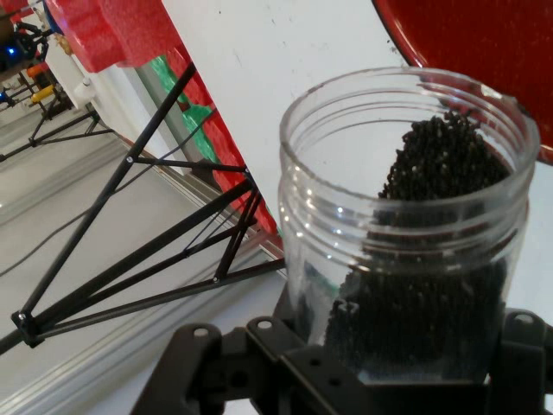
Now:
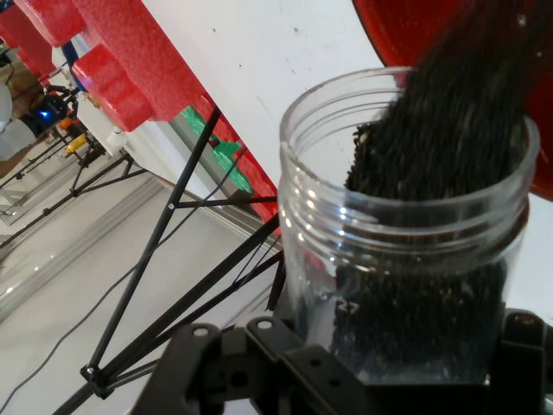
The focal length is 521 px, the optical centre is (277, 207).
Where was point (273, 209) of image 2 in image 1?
[234, 180]
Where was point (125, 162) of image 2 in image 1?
[90, 119]
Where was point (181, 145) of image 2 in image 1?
[148, 100]
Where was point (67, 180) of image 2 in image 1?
[28, 131]
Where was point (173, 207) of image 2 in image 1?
[131, 160]
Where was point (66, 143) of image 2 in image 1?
[32, 92]
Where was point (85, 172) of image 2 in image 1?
[47, 124]
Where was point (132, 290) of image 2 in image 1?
[77, 240]
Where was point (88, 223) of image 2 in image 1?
[43, 176]
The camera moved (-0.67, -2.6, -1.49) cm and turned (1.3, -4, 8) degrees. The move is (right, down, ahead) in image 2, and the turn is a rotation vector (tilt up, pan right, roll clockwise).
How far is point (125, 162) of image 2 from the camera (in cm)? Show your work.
Same point in image 1: (90, 119)
Lens distortion: small
Corrected for the turn = (90, 119) rotated by (-1.3, 4, -8) degrees = (121, 157)
Disparity in y = 157 - 162 = -5 px, too small to triangulate
Depth ≈ 285.1 cm
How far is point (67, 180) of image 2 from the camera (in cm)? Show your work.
Same point in image 1: (28, 131)
Lens distortion: small
Corrected for the turn = (28, 131) rotated by (-1.3, 4, -8) degrees = (65, 177)
Disparity in y = 177 - 180 = -3 px, too small to triangulate
Depth ≈ 340.8 cm
